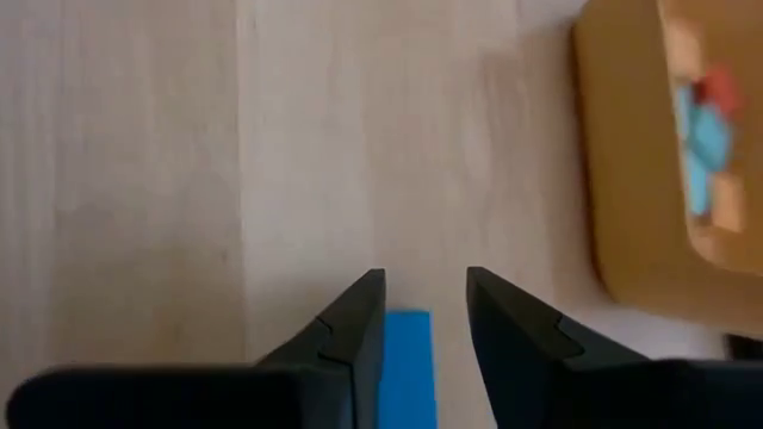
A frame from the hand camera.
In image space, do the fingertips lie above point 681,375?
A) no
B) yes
B
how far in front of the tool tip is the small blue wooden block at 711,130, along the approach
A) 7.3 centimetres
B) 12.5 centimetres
B
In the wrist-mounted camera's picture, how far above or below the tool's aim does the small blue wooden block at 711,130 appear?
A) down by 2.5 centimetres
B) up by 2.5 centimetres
B
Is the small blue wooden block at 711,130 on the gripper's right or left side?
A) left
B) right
B
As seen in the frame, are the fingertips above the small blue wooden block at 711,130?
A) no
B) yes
A
